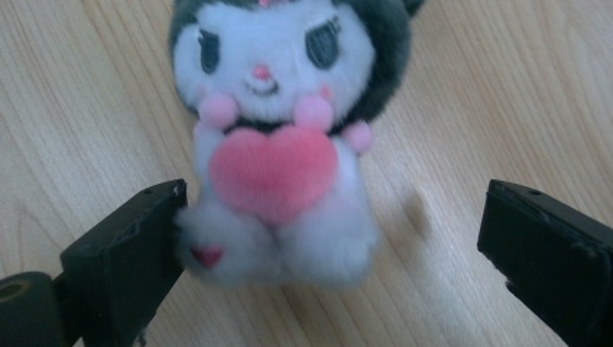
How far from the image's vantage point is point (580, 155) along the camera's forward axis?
12.7cm

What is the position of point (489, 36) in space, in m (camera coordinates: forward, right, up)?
(0.131, 0.077, 0.057)

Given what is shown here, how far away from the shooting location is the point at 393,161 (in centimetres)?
12.6

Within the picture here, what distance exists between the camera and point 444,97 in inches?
5.07

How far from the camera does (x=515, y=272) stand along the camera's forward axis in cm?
7.8

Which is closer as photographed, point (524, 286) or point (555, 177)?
point (524, 286)

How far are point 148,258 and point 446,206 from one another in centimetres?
10.6

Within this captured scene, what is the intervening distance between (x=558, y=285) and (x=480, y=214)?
2.38 inches

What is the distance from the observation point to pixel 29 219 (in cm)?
12.4

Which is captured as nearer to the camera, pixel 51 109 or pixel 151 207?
pixel 151 207

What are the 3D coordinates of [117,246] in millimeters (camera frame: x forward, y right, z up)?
(60, -36, -14)

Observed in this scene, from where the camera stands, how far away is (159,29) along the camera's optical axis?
0.431 feet

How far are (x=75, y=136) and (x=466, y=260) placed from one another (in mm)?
164

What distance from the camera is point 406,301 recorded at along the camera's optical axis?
12.1cm

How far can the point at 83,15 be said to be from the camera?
0.13 m
